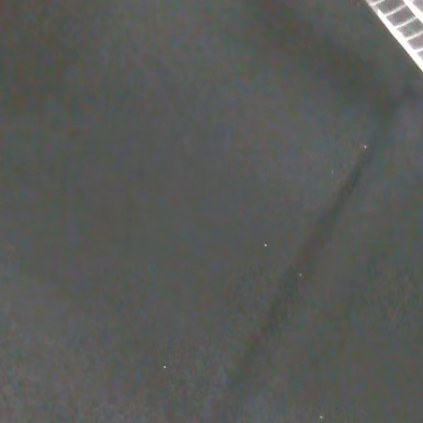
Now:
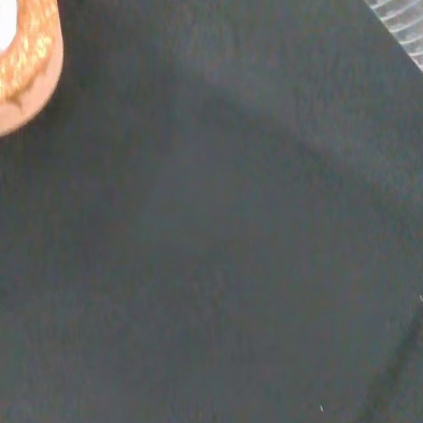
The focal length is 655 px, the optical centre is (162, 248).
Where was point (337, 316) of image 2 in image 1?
[286, 160]
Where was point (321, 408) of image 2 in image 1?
[265, 244]
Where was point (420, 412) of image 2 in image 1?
[353, 250]
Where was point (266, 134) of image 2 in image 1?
out of view
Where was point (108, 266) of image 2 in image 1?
[65, 98]
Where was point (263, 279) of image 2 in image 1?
[219, 120]
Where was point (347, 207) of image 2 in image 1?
[303, 52]
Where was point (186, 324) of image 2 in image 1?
[143, 161]
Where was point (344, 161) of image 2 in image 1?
[305, 5]
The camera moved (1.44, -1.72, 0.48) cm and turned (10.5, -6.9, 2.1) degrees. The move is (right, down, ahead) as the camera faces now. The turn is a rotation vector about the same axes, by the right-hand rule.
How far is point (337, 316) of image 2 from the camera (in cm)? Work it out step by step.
Same point in image 1: (286, 160)
Lens distortion: small
With the camera's turn undone = (286, 160) rotated by (-10.5, 6.9, -2.1) degrees = (368, 274)
Disparity in y = 274 - 316 = -42 px
Pixels from centre = 274 - 248 = 26 px
Depth = (focal length * move down - pixels from centre * move ahead) / disparity = (655 * (-1.72) - 26 * 0.48) / (-42) = (-1126.6 - 12.48) / (-42) = -1139.08 / (-42) = 27.1 cm
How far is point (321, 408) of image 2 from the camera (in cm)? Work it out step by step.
Same point in image 1: (265, 244)
Lens distortion: small
With the camera's turn undone = (265, 244) rotated by (-10.5, 6.9, -2.1) degrees = (352, 361)
Disparity in y = 361 - 408 = -47 px
Pixels from centre = 361 - 248 = 113 px
Depth = (focal length * move down - pixels from centre * move ahead) / disparity = (655 * (-1.72) - 113 * 0.48) / (-47) = (-1126.6 - 54.24) / (-47) = -1180.84 / (-47) = 25.1 cm
